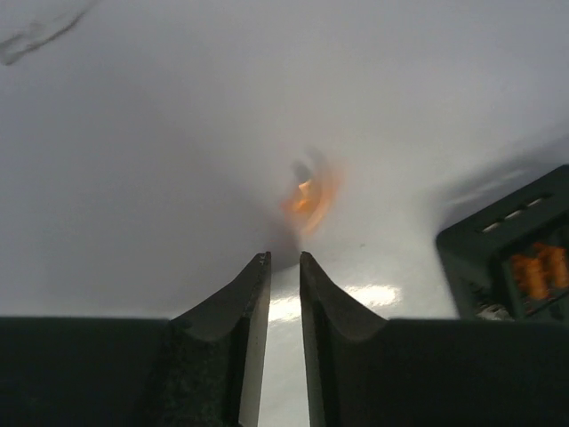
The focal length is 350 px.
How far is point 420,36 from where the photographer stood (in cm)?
14.7

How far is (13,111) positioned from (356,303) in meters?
0.132

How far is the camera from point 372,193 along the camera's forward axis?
6.18 inches

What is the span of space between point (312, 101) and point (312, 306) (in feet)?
0.288

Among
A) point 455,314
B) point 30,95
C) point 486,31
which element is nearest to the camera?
point 30,95

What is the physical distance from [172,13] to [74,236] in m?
0.091

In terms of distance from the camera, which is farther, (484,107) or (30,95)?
(484,107)

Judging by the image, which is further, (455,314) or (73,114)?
(455,314)

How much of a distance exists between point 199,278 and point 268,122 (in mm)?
71

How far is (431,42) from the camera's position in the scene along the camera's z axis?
0.148m

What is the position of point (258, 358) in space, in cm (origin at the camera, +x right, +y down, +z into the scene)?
(-0.8, 4.3, 10.5)

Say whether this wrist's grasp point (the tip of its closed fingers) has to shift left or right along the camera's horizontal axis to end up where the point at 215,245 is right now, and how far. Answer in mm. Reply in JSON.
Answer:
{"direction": "left", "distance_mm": 23}

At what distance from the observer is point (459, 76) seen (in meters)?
0.154

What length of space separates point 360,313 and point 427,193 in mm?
101

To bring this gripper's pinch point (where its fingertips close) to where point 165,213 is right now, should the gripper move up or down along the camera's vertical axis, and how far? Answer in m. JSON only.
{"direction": "up", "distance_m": 0.018}

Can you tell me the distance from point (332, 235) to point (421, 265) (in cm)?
5.0

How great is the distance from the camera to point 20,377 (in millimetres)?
31

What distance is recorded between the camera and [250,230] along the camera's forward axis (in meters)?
0.148

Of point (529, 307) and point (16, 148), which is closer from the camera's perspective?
point (16, 148)

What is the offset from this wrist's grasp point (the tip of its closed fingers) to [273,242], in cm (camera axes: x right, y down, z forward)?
(0.1, -0.6, 0.2)

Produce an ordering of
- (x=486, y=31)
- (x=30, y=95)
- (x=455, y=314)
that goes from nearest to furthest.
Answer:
(x=30, y=95) < (x=486, y=31) < (x=455, y=314)

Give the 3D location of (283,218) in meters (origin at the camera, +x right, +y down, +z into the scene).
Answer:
(-0.001, 0.001, 0.150)

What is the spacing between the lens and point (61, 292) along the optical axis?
0.137 meters

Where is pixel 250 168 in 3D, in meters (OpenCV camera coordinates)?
(-0.014, -0.019, 0.143)

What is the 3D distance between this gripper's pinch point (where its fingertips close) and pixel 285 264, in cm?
1.0

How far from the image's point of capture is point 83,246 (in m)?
0.135

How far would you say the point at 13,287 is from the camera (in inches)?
5.23
